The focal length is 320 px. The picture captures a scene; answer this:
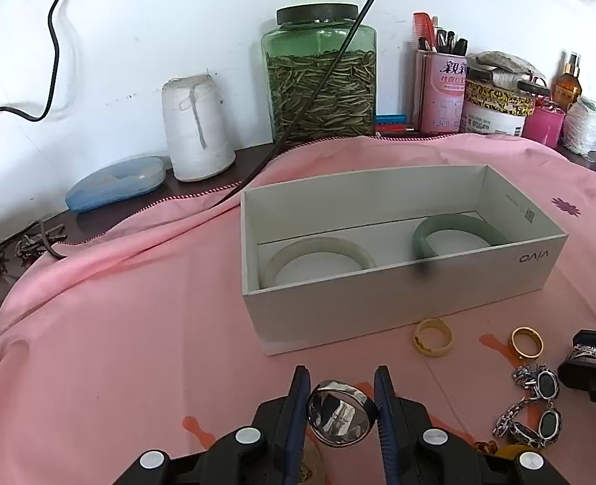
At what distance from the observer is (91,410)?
13.9 cm

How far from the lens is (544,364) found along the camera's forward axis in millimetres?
121

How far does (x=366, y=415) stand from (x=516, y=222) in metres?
0.176

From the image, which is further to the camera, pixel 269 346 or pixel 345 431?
pixel 269 346

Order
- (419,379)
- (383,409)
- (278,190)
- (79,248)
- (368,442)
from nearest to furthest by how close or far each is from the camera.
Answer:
(383,409) < (368,442) < (419,379) < (278,190) < (79,248)

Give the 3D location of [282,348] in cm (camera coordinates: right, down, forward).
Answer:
(-0.9, 5.3, 15.4)

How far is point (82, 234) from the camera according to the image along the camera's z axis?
312 millimetres

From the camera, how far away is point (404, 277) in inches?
5.41

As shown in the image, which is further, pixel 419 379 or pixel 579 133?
pixel 579 133

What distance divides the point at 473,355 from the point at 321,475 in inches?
3.87

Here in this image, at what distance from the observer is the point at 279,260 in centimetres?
21.1

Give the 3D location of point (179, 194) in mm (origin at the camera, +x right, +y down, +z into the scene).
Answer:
(-130, -55, 331)

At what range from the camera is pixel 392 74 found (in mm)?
378

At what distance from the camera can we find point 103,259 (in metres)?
0.230

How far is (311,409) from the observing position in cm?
9.7

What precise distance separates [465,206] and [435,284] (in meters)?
0.122

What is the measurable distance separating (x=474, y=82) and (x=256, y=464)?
0.448 metres
